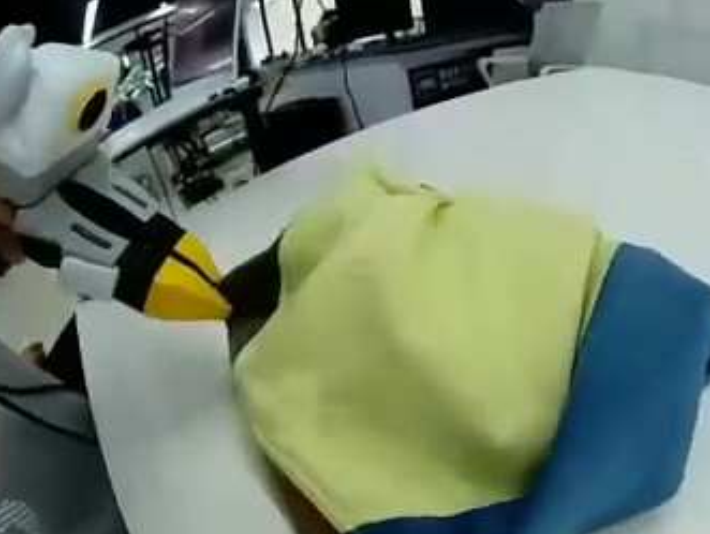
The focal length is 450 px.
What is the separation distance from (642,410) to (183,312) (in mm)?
214

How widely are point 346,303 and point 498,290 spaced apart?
0.058 meters

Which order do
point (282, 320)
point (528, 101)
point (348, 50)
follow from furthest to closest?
point (348, 50) → point (528, 101) → point (282, 320)

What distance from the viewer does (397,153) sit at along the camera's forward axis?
54.6 cm

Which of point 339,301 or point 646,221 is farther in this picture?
point 646,221

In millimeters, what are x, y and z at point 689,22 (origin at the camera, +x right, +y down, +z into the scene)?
(1652, -1502, 1741)

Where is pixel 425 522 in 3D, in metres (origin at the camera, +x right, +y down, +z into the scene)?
(0.020, 0.083, 0.130)

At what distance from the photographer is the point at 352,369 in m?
0.166

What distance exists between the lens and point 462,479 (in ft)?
0.451

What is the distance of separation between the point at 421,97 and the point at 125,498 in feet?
7.327

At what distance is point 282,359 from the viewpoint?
185mm

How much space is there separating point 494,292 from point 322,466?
9.2 cm

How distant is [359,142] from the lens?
634mm

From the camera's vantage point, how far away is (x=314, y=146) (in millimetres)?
2658

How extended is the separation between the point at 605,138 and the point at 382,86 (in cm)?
192.1

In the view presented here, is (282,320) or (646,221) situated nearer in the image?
(282,320)

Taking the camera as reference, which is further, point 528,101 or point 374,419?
point 528,101

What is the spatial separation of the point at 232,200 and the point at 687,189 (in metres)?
0.511

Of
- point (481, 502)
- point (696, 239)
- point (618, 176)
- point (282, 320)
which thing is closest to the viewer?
point (481, 502)

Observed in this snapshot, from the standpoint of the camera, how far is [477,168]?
1.467 feet

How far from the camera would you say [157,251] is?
232 mm

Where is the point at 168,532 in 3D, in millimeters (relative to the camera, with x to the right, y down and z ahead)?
(-102, 120, 183)

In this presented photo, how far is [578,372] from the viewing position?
130mm
